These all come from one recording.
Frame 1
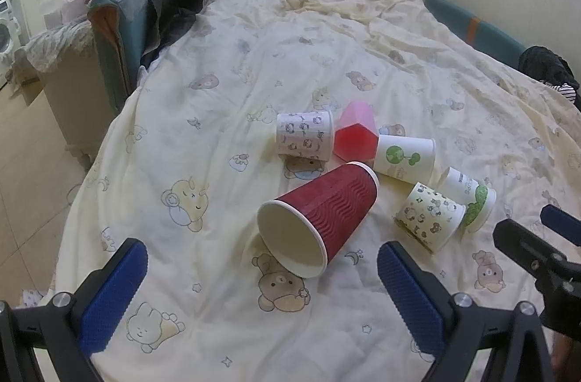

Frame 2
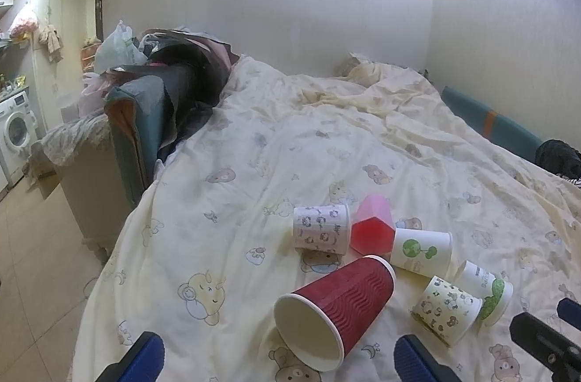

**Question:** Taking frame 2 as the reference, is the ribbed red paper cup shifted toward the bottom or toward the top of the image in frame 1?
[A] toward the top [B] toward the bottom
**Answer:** A

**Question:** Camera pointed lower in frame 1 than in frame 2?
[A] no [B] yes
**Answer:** B

